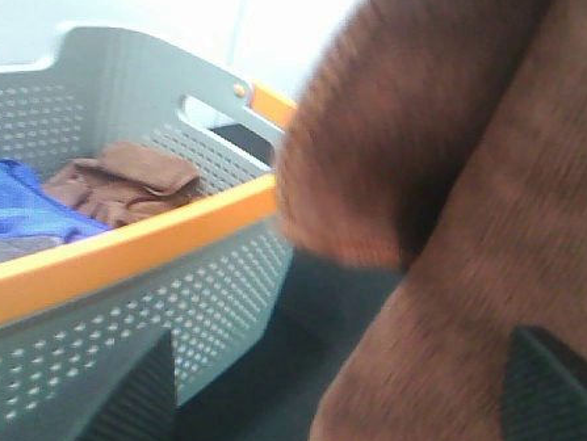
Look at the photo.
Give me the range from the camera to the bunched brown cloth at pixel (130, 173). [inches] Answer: about 24 inches
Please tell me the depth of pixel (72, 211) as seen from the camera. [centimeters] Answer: about 57 centimeters
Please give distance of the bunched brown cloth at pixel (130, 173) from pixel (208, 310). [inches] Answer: about 9 inches
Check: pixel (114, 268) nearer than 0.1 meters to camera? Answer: nope
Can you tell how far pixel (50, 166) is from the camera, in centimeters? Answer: about 64 centimeters
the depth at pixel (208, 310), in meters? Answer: about 0.43 meters
